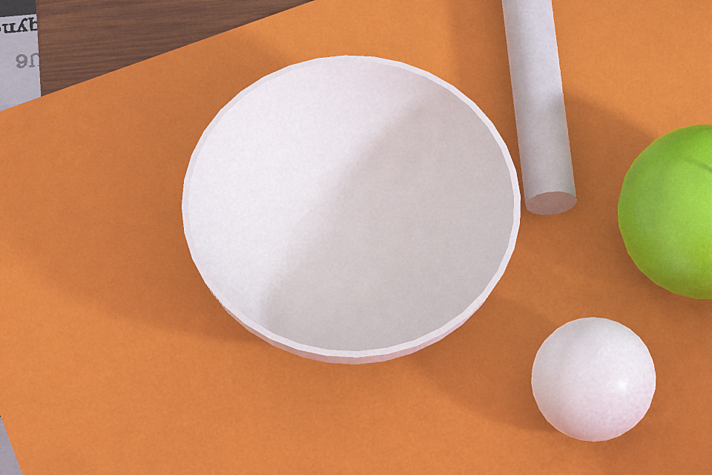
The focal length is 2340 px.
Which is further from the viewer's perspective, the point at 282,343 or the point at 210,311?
the point at 210,311

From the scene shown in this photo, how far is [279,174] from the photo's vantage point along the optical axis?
1.137 meters

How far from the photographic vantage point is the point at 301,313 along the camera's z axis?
3.651 feet

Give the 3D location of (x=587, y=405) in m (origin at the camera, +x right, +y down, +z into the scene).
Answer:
(0.103, 0.075, 1.049)

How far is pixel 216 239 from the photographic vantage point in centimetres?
110.6

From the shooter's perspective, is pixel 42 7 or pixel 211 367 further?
pixel 42 7

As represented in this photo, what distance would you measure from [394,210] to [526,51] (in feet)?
0.339

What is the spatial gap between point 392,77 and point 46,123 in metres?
0.179

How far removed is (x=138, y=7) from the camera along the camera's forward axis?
1.197 m

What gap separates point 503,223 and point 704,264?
9.5cm

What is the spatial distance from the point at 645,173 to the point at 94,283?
0.879ft

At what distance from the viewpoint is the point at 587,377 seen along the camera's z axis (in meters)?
1.047

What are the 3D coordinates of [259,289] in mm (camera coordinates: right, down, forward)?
(-46, 25, 1112)

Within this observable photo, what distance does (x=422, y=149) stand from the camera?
1134 mm

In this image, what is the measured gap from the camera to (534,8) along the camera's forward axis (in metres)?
1.166

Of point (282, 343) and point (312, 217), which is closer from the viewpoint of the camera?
point (282, 343)

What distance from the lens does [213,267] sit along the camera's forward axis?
1091mm
